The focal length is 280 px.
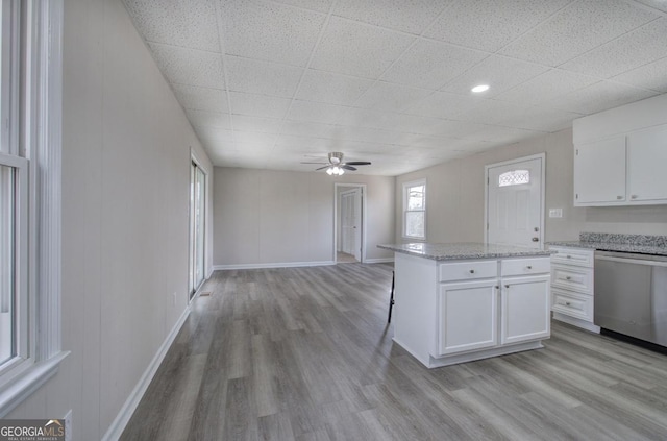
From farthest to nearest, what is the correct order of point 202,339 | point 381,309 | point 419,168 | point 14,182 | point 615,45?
point 419,168, point 381,309, point 202,339, point 615,45, point 14,182

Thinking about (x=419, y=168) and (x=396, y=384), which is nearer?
(x=396, y=384)

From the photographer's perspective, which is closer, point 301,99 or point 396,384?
point 396,384

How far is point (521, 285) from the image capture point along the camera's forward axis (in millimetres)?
2398

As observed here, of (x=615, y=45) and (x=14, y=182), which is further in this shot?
(x=615, y=45)

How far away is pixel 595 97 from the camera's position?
2750 mm

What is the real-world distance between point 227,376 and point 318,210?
5070mm

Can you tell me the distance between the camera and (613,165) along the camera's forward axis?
302 centimetres

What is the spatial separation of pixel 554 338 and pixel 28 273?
392 cm

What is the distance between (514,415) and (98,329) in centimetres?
234

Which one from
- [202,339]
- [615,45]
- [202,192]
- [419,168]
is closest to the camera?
[615,45]

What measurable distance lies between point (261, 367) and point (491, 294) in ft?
6.49

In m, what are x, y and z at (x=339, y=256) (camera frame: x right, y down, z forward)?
(0.17, 1.08, 8.21)

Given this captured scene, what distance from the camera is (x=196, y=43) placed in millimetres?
1935

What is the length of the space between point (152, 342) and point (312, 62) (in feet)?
8.12

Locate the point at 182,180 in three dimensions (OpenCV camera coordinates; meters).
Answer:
(-1.68, -0.44, 3.09)

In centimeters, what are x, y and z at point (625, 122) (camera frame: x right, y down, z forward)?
(309, -103, 292)

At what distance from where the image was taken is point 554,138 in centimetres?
379

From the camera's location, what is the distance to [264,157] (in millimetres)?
5406

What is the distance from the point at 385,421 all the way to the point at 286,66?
8.45 ft

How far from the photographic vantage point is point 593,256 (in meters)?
2.94

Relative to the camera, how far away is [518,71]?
7.42ft

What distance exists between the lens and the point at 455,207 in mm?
5477
